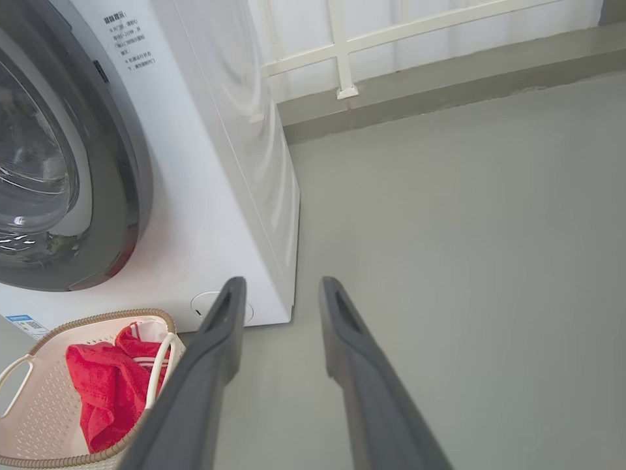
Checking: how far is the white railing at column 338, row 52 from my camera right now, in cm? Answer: 95.5
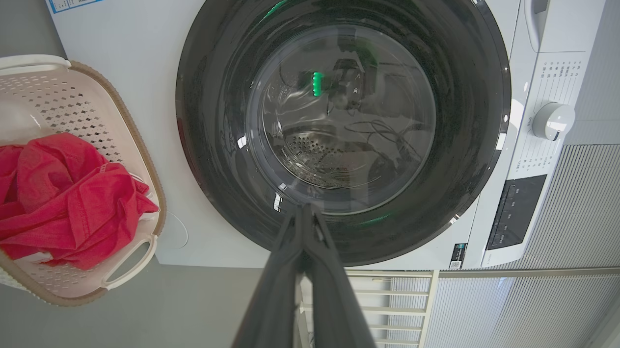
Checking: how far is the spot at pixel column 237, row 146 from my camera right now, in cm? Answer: 37.3
